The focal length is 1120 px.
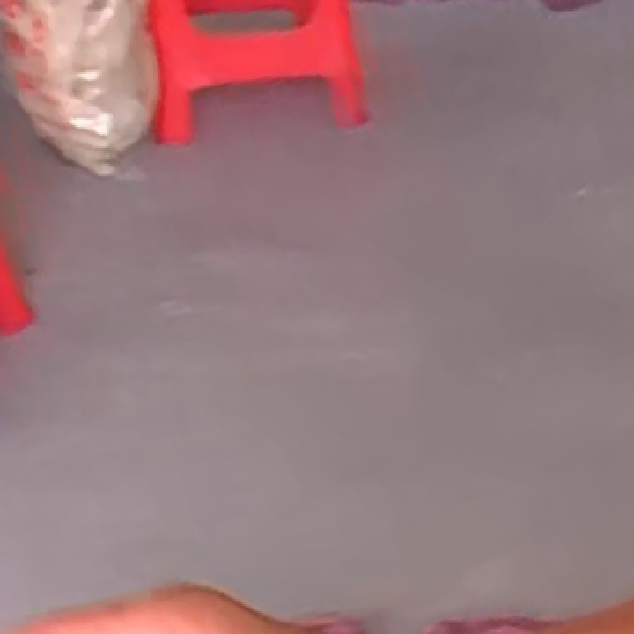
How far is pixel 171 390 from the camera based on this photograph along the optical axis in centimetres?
130.9

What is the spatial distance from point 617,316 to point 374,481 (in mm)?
417

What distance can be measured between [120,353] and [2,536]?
0.308m

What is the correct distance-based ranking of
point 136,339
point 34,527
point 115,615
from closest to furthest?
point 115,615, point 34,527, point 136,339

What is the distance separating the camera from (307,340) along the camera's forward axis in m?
1.372

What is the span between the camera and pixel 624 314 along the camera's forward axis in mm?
1371

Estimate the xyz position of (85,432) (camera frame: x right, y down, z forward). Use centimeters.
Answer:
(-24.2, 12.3, 121.4)

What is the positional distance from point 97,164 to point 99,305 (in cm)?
37.3

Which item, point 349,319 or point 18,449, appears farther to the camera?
point 349,319

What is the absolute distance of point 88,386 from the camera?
4.202 feet

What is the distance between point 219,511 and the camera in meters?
1.145

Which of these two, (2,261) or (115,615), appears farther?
(2,261)

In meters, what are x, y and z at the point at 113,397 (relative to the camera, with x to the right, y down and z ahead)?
(-0.223, 0.091, 1.276)

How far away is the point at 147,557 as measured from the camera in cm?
111.2

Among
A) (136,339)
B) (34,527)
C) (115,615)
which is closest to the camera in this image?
(115,615)

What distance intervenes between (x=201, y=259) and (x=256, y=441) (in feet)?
1.228

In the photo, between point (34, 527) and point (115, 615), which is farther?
point (34, 527)

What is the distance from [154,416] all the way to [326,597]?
0.294 metres

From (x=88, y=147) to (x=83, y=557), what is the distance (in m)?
0.770

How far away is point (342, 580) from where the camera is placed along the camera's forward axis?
110.8 cm

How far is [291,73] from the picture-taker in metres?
1.863

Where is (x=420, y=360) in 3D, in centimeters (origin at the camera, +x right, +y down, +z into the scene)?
(12.3, 5.2, 133.6)

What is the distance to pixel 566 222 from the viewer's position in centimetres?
161.8
